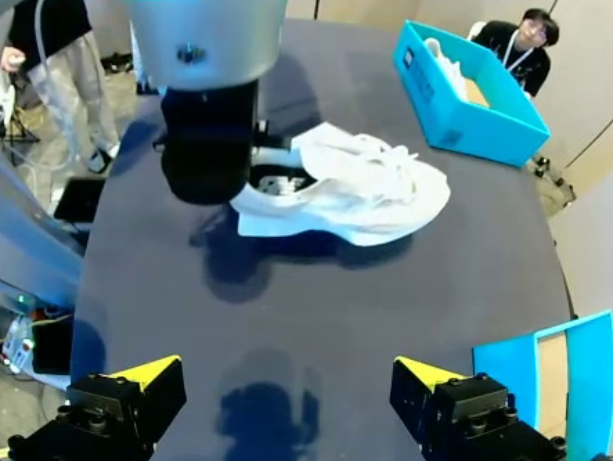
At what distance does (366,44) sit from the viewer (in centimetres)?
75.1

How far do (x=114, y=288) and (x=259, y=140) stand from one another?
32.1 cm

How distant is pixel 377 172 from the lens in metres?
0.327

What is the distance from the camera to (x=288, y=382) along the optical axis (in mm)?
350

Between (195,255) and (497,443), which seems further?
(195,255)

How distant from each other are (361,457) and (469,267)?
14.07 inches

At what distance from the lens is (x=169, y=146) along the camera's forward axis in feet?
0.675

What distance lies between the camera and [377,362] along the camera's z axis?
1.228 feet

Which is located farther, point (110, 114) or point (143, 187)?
point (110, 114)

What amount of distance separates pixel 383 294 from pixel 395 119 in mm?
392

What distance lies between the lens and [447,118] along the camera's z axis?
0.497 metres

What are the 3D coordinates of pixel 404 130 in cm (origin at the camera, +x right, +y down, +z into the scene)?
(21.3, -21.8, 58.3)

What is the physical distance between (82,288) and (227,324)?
0.258m

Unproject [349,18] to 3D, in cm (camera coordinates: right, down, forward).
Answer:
(28.5, -132.3, 145.2)

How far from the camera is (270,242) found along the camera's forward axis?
0.435 meters

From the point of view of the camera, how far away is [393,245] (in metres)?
0.457

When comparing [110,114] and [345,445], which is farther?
[110,114]

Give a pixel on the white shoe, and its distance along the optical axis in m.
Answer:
(346, 193), 0.314 m
